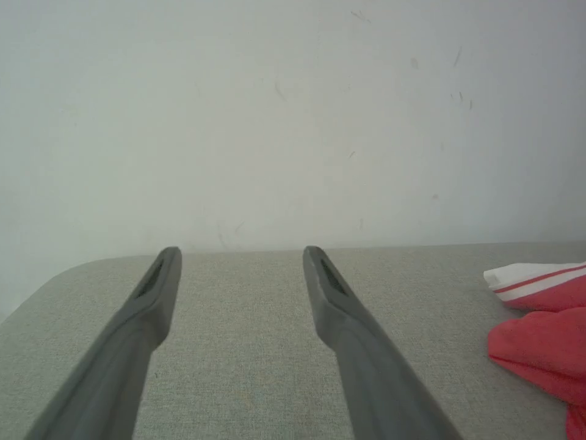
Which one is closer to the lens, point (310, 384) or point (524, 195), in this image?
point (310, 384)
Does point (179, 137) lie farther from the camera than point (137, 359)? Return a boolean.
true
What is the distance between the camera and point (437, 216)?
58.7 cm
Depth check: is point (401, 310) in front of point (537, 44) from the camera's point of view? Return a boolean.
true
